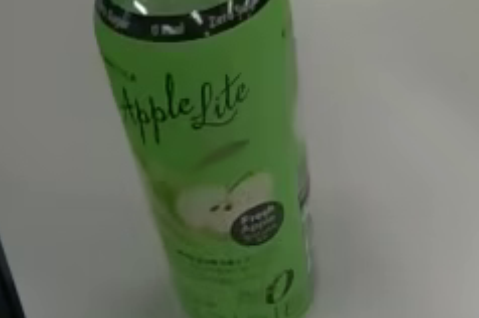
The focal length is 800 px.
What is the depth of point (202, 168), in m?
0.26
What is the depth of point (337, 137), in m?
0.43
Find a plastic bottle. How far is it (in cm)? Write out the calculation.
Pixel: (206, 121)
Endpoints: (117, 109), (293, 54)
Size in the image = sqrt((293 - 117)^2 + (109 - 54)^2) = 184 px
Physical size: about 6.0 cm
Distance from the camera = focal length * physical size / size in the image = 800 * 6.0 / 184 = 26.1 cm
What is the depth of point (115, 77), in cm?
24.7
